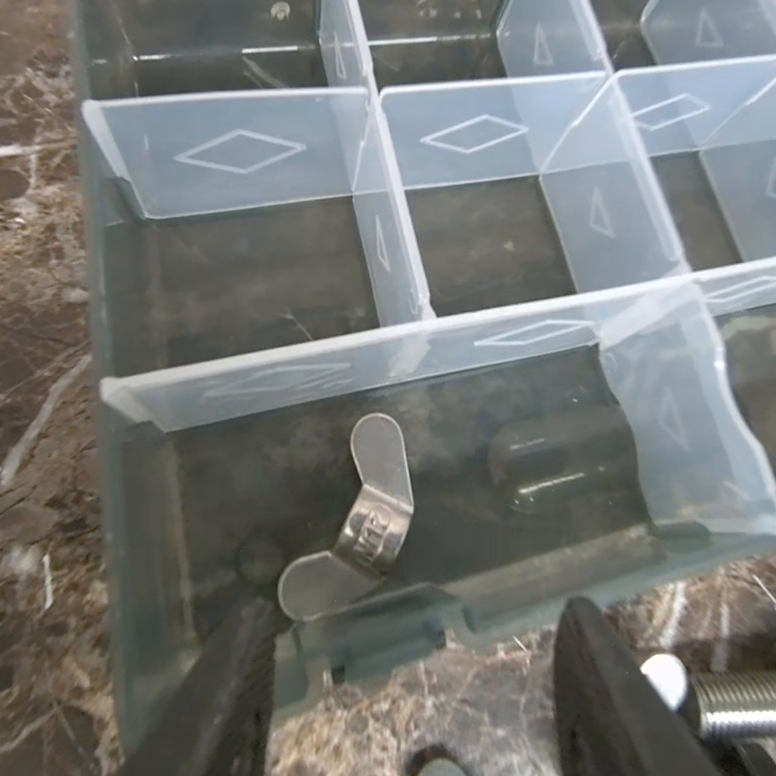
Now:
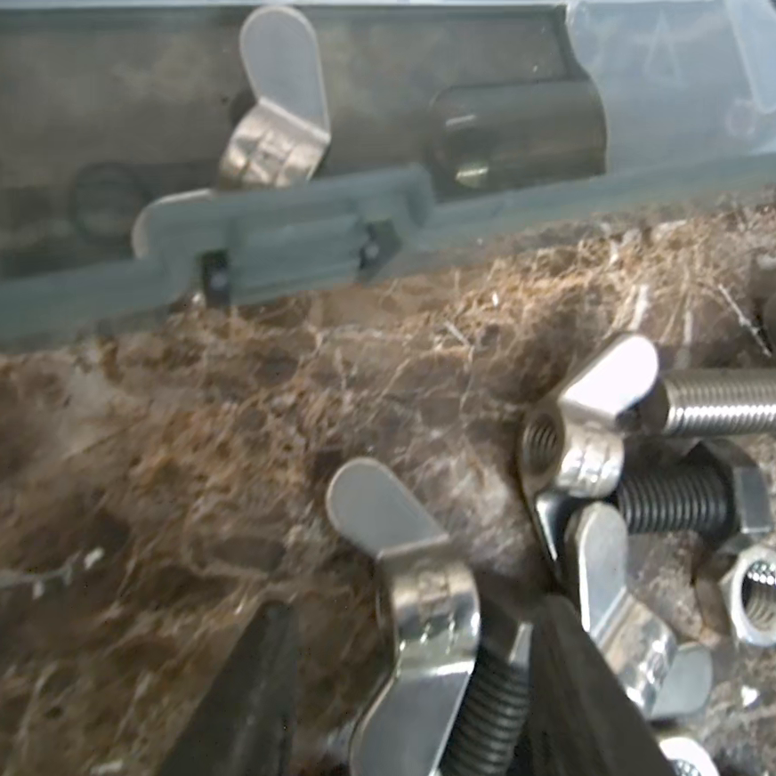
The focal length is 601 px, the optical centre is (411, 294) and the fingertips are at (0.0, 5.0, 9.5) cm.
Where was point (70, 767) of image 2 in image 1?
out of view
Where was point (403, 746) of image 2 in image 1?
out of view
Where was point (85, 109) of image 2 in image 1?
[246, 485]
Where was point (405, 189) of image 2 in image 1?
[463, 610]
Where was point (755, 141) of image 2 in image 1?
[743, 514]
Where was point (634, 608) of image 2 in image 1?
out of view
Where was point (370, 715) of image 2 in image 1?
out of view
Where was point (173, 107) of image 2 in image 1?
[303, 472]
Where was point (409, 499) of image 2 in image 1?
out of view
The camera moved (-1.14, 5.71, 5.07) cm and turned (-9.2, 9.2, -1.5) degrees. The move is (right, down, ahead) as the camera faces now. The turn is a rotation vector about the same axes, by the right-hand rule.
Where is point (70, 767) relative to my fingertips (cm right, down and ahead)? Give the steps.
Same point in image 1: out of view, so can't triangulate
Estimated depth ≈ 10.1 cm
Right of the camera ≈ -5.7 cm
Down from the camera ≈ 7.5 cm
Offset = (right, down, depth) - fingertips = (-5.7, 7.5, 10.1) - (0.0, 5.0, 9.5) = (-5.7, 2.5, 0.6) cm
Would closing now pinch that exact spot? no
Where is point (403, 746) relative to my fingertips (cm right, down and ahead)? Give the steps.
Same point in image 1: out of view, so can't triangulate
Estimated depth ≈ 10.7 cm
Right of the camera ≈ -0.1 cm
Down from the camera ≈ 7.6 cm
Offset = (right, down, depth) - fingertips = (-0.1, 7.6, 10.7) - (0.0, 5.0, 9.5) = (-0.1, 2.6, 1.2) cm
Would closing now pinch that exact spot? no
